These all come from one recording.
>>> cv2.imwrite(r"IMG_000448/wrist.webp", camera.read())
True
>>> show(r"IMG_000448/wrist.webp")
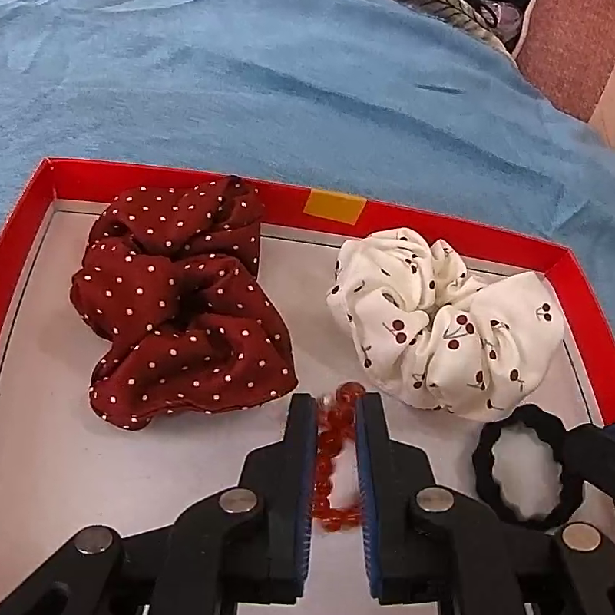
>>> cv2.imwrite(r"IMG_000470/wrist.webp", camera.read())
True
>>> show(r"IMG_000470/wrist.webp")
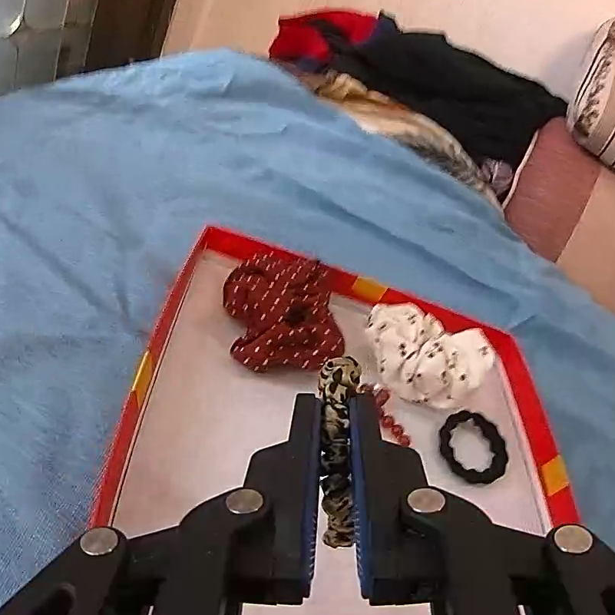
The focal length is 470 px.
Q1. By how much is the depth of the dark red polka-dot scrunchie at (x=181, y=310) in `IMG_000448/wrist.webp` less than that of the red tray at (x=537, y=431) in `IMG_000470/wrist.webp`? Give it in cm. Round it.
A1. 17 centimeters

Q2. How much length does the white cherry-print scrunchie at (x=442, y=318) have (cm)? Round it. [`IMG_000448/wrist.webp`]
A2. 8 centimeters

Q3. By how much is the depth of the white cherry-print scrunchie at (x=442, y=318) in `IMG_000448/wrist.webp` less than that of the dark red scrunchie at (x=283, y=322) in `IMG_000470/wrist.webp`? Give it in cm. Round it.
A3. 12 centimeters

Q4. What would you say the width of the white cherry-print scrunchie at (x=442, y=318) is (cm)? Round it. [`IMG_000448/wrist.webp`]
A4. 6 centimeters

